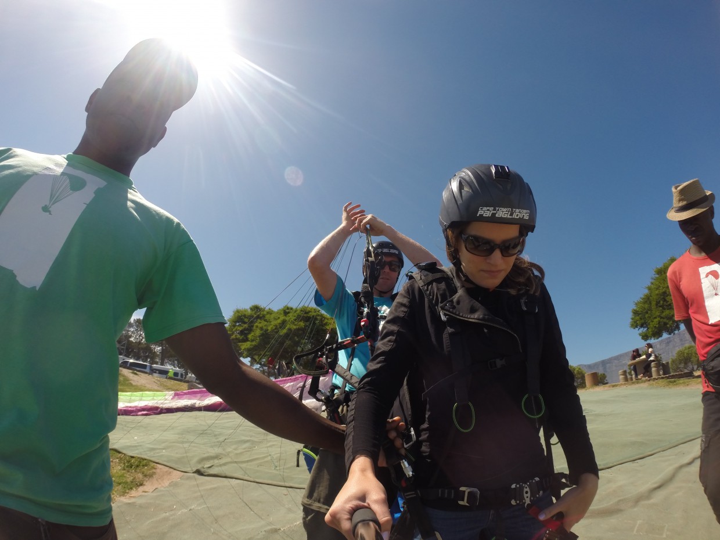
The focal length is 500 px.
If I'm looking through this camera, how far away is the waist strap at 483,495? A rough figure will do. Somewhere near 1078 mm.
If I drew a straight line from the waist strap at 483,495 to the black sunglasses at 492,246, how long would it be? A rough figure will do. About 557 mm, straight-line.
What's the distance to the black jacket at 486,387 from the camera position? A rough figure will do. 1120 mm.
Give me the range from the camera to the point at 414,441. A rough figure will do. The camera is 1136 mm from the point at 414,441.
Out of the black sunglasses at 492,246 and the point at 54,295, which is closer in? The closer one is the point at 54,295.
